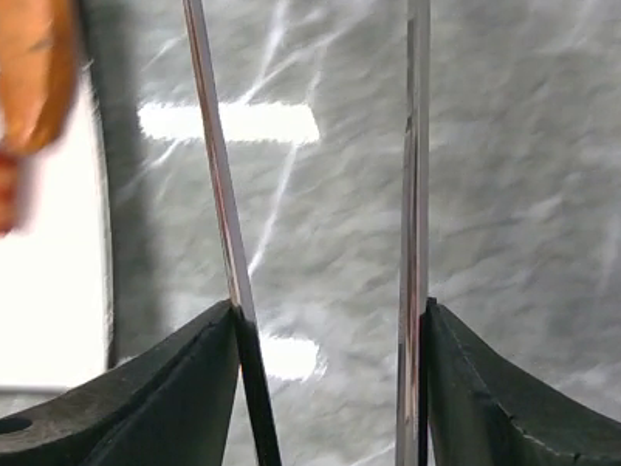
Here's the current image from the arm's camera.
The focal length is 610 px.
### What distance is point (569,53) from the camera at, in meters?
0.208 m

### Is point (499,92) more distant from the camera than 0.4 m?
no

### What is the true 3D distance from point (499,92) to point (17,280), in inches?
7.9 in

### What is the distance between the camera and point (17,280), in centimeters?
25.1 cm

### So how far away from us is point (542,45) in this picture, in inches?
8.3 in

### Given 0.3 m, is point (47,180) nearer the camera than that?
yes

